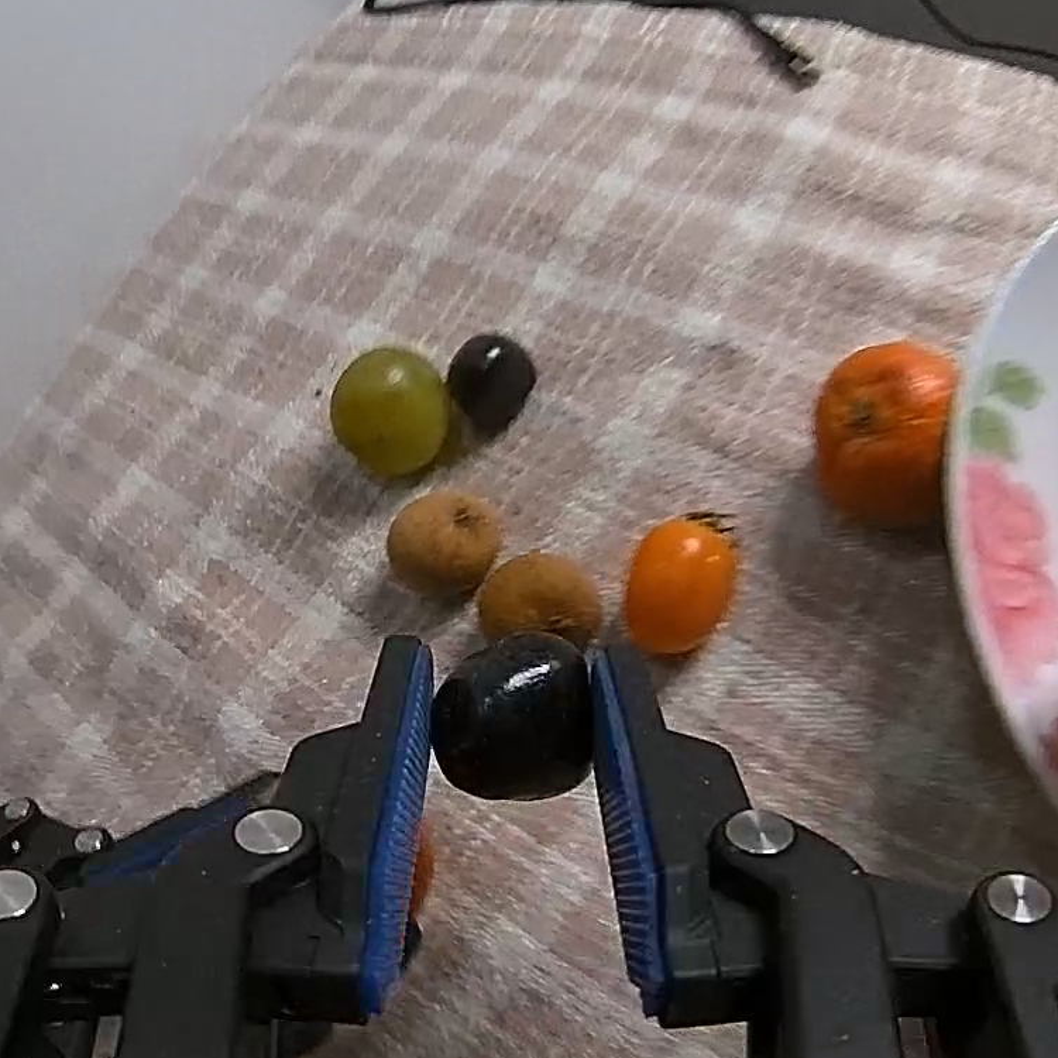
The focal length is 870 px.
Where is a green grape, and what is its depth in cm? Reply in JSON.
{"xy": [391, 409], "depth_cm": 22.5}
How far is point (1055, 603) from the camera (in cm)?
14.1
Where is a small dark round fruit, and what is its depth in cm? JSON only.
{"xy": [514, 714], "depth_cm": 11.5}
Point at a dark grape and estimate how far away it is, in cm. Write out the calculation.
Location: (491, 378)
Opposite edges: (460, 420), (518, 342)
Span in the image = sqrt((518 - 460)^2 + (420 - 342)^2) = 97 px
Physical span: about 2.6 cm
Depth = focal length * physical span / span in the image = 870 * 2.6 / 97 = 23.3 cm
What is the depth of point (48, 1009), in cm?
6.0
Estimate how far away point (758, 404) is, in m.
0.211
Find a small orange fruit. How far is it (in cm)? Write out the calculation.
Location: (682, 584)
Opposite edges: (666, 663), (694, 511)
Span in the image = sqrt((694 - 666)^2 + (663 - 511)^2) = 155 px
Physical span: about 3.4 cm
Depth = focal length * physical span / span in the image = 870 * 3.4 / 155 = 19.1 cm
